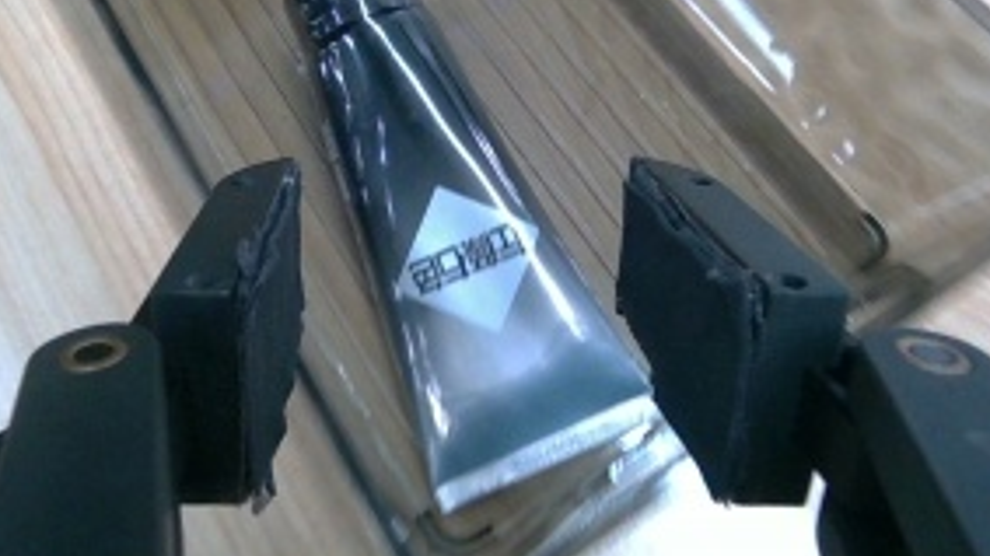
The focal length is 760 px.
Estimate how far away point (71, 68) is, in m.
0.25
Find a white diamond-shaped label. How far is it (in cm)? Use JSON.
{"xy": [467, 260], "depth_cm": 19.0}
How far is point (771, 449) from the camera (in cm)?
7.4
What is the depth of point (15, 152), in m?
0.24
